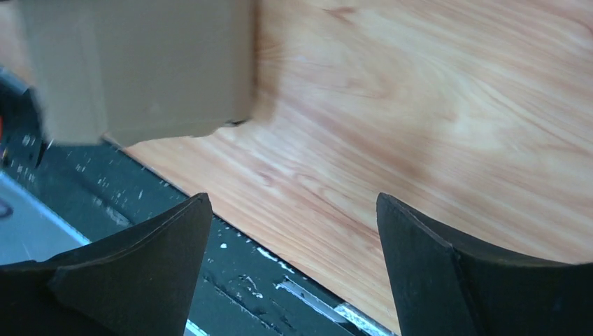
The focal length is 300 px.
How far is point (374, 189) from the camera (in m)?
0.235
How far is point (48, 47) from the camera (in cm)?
14.5
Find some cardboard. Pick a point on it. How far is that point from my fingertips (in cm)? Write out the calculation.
Where the fingertips would meet: at (281, 202), depth ≈ 14.9 cm
Cardboard: at (143, 63), depth ≈ 16.9 cm
Forward = object depth − fingertip depth = 16.9 − 14.9 = 2.0 cm
Right of the fingertips ≈ -7.9 cm
Down from the fingertips ≈ -7.6 cm
Total distance = √(forward² + right² + down²) = √(2.0² + (-7.9)² + (-7.6)²) = 11.1 cm
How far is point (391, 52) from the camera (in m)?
0.217
